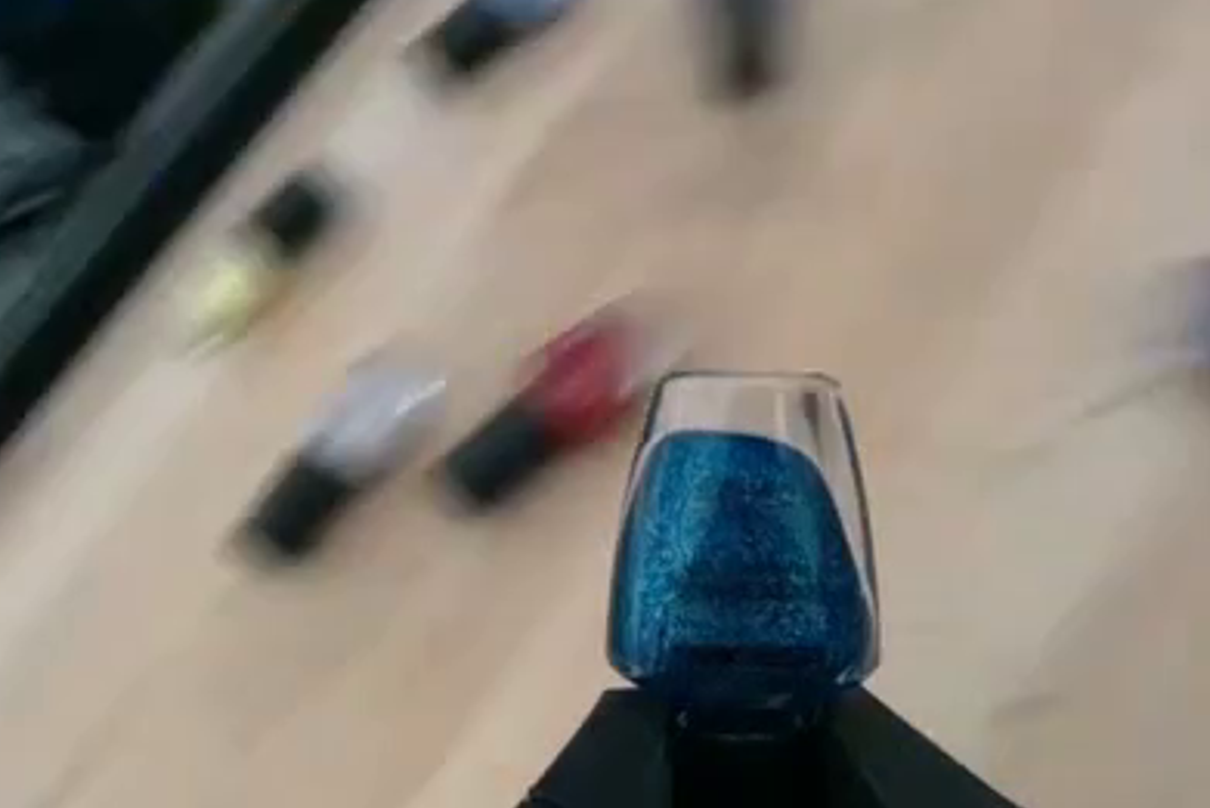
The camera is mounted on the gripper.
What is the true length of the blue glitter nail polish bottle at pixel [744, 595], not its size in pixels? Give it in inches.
1.3 inches
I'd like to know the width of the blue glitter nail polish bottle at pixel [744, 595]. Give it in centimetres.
2.3 centimetres
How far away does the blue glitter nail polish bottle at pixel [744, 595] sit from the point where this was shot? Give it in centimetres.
8.9 centimetres
